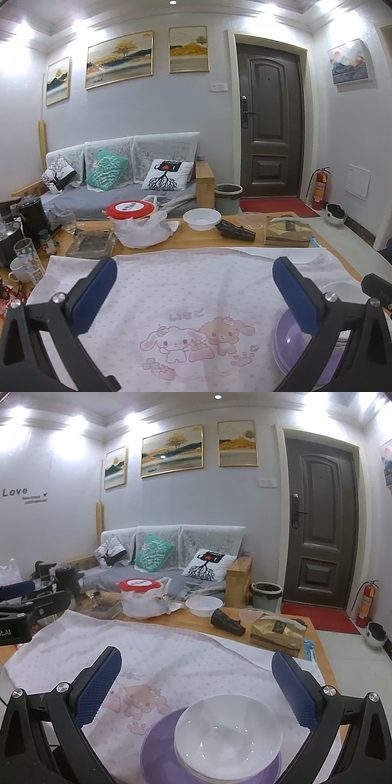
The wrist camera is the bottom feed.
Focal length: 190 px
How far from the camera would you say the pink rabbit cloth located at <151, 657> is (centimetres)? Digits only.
46
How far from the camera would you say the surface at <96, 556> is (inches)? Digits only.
82
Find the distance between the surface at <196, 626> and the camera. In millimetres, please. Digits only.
621
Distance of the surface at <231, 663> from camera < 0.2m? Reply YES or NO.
NO
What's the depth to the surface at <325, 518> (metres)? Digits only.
1.58
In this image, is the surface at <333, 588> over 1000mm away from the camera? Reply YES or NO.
YES
